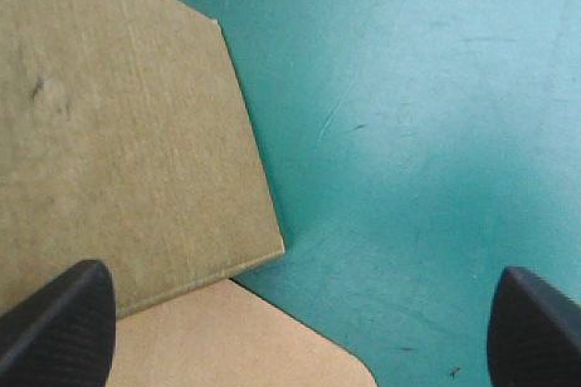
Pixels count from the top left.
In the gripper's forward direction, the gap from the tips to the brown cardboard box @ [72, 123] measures 1.4 in.
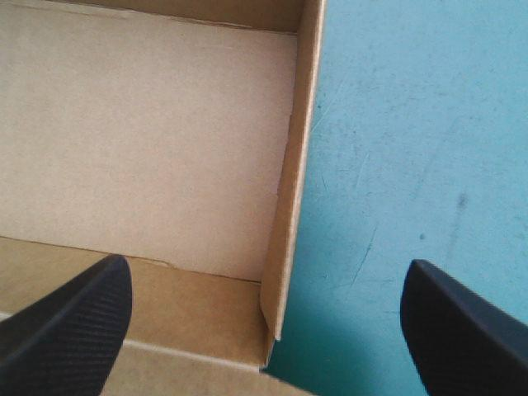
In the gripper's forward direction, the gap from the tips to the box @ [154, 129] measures 7.4 in.
